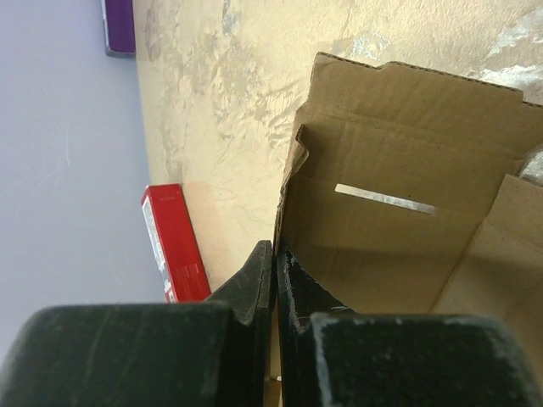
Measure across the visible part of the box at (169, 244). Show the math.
True span ≈ 5.6 cm
Endpoints: (152, 249), (195, 237)
Span in pixels = √((195 − 152)² + (249 − 237)²) = 45 px
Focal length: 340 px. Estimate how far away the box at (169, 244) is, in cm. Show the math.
Depth = focal length × true span / span in pixels = 340 × 5.6 / 45 = 42.3 cm
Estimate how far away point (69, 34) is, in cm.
53.4
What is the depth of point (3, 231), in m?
0.499
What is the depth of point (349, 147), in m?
0.127
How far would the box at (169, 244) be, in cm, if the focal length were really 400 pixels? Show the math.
Depth = focal length × true span / span in pixels = 400 × 5.6 / 45 = 49.8 cm
